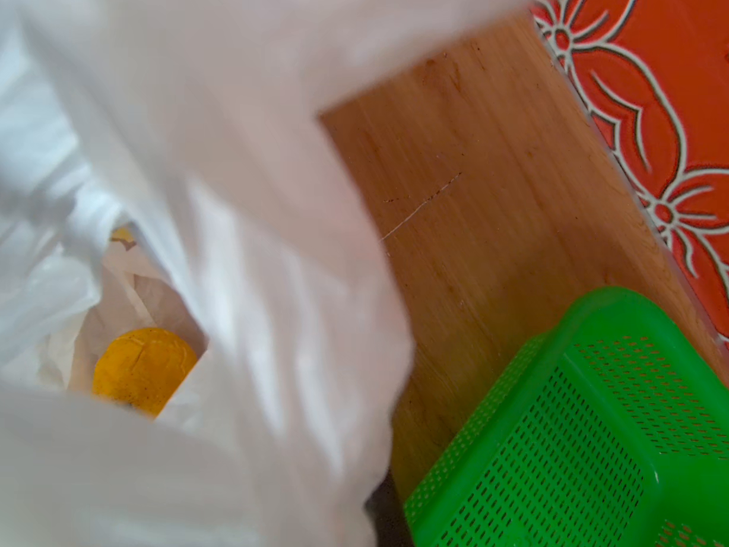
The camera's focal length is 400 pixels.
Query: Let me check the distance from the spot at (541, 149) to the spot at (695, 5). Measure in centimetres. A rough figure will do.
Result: 18 centimetres
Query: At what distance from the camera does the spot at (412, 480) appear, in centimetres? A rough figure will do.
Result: 35 centimetres
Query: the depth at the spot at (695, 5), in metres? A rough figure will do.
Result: 0.36 metres
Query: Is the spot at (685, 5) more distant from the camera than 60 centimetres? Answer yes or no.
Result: no
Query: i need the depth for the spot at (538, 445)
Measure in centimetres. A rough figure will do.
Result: 38 centimetres
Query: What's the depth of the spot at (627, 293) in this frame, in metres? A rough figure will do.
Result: 0.32 metres
